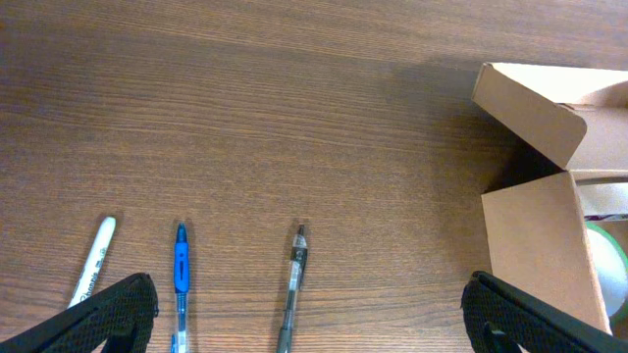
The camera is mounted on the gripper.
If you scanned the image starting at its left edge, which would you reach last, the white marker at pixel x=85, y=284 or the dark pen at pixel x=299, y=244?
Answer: the dark pen
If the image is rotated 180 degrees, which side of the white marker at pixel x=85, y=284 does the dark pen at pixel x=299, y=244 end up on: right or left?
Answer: left
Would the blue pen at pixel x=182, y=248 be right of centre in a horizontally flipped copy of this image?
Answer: yes
